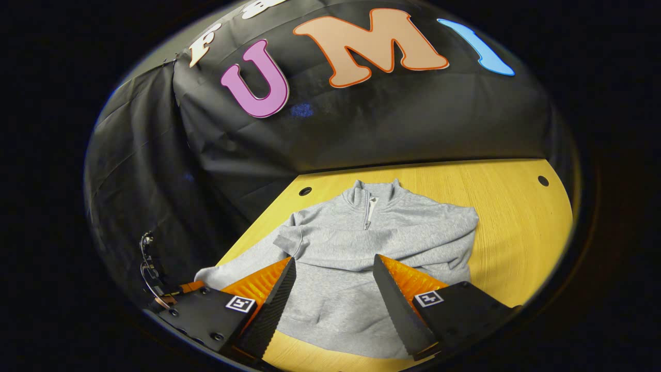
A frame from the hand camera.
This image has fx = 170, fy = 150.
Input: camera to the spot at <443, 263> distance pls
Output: Around 0.20 meters.
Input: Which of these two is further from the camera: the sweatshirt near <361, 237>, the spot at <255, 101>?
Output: The spot at <255, 101>.
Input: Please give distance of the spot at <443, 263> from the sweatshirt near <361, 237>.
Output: Around 0.17 meters.
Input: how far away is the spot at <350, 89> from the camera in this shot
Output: Around 0.41 meters.
